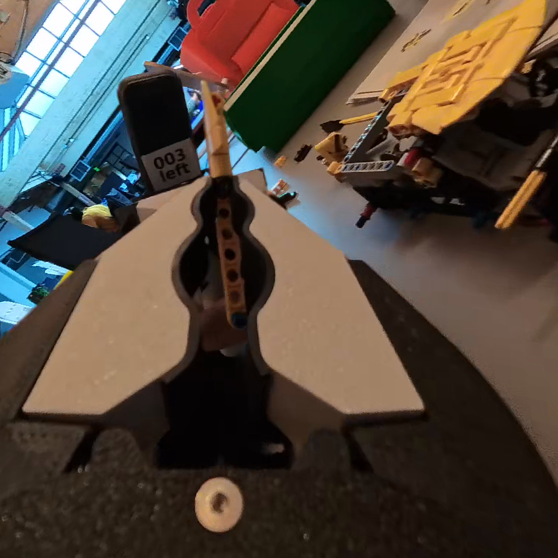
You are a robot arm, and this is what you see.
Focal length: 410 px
As for the orange bin @ x=236, y=18 and the green bin @ x=314, y=54, the farther away is the orange bin.
As for the spot at x=228, y=457 and the spot at x=237, y=298, the farther away is the spot at x=228, y=457.
As for the spot at x=242, y=268 and the spot at x=549, y=380, the farther away is the spot at x=549, y=380.
As for the spot at x=197, y=17 and the spot at x=255, y=354, the farther away is the spot at x=197, y=17.
From where the picture was taken, the spot at x=462, y=190 is about 20.1 cm away.
As the crow flies, the orange bin @ x=236, y=18 to the green bin @ x=314, y=54 is 60.0 cm.
